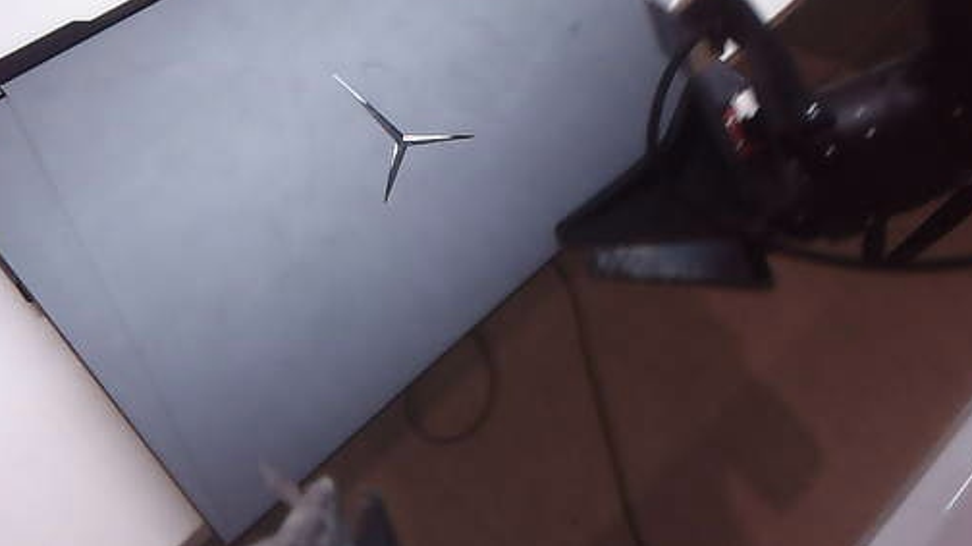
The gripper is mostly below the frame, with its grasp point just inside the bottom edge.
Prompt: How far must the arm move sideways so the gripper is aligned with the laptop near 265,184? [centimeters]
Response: Left: 7.4 centimeters

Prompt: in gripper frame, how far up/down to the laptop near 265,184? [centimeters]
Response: Down: 13.4 centimeters

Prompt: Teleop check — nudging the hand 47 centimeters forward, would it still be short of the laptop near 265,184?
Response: No

